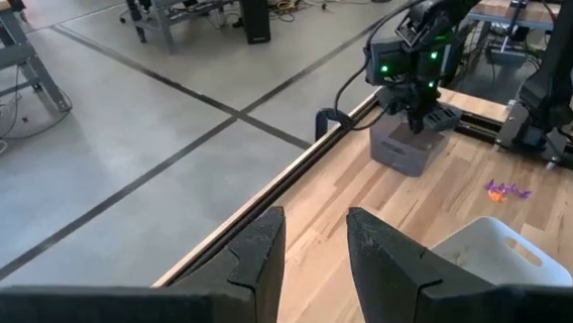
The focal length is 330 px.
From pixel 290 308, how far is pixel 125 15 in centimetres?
506.0

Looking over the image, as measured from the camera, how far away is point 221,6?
388.6 cm

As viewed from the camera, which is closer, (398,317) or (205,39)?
(398,317)

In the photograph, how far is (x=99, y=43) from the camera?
3791mm

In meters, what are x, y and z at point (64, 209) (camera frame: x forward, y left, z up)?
(1.883, 1.288, -0.278)

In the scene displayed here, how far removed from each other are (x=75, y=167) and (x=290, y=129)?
1463 mm

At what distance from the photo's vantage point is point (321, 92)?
2.666 m

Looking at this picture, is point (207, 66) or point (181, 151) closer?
point (181, 151)

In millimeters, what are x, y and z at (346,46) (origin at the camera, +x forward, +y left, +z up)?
(3284, -604, 1148)

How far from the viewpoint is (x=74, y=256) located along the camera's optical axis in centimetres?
163.3

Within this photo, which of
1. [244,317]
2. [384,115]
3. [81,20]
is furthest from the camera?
[81,20]

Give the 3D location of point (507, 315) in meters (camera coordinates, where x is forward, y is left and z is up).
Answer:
(0.039, -0.027, -0.019)

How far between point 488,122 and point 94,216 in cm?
192.9

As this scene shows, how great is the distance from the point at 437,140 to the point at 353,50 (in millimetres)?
2733

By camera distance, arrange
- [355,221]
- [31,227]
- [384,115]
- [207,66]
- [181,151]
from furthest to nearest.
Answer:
[207,66]
[181,151]
[31,227]
[384,115]
[355,221]

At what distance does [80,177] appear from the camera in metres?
2.089

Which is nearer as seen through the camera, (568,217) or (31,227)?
(568,217)

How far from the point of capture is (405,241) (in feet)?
0.256

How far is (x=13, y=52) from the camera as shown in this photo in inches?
89.29

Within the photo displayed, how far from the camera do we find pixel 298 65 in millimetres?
3074

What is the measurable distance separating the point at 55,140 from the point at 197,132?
105.7 cm

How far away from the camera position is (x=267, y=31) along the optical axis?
136.00 inches

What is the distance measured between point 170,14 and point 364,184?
3.508 metres
